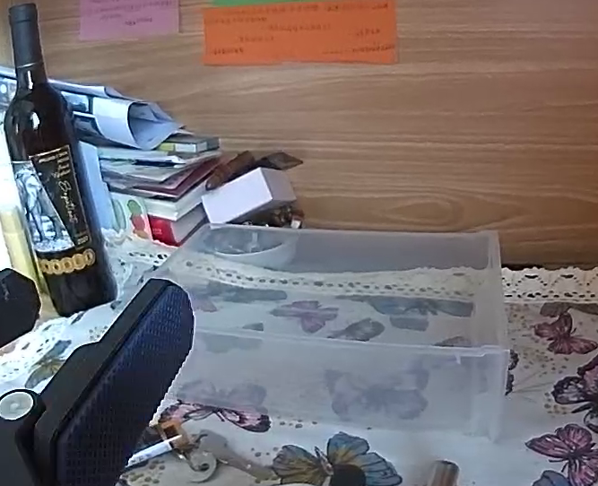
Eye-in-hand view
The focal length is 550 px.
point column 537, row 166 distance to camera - 49 cm
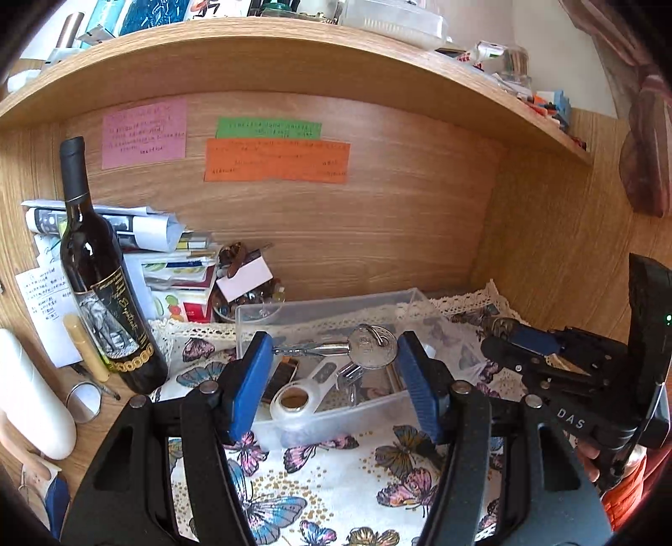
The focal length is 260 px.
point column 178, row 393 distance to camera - 23 cm
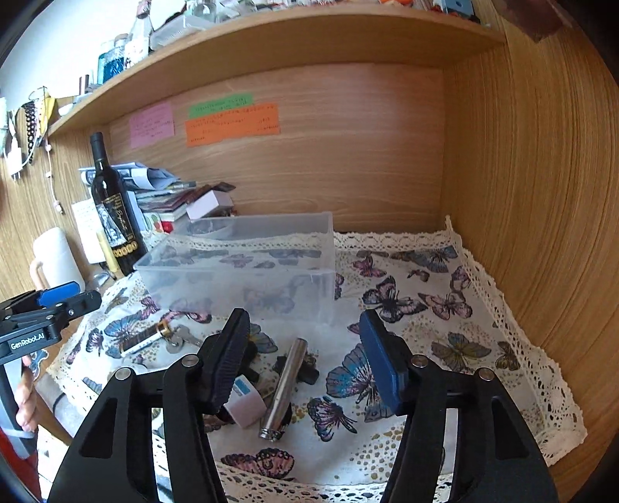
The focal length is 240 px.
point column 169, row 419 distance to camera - 5 cm
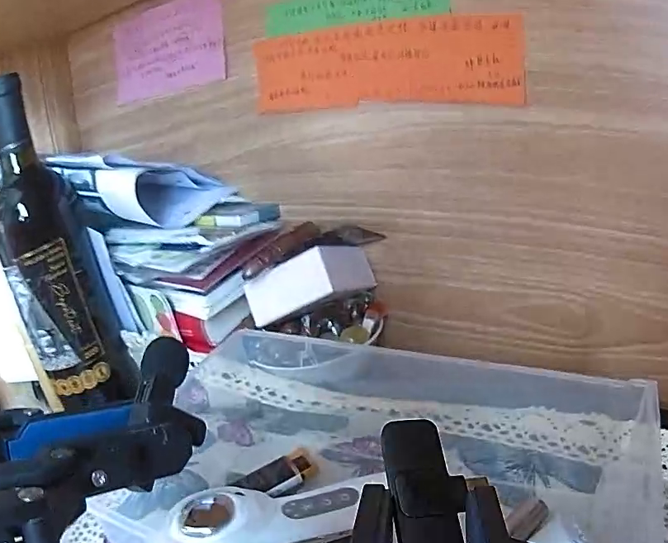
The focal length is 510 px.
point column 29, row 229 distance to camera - 31 cm
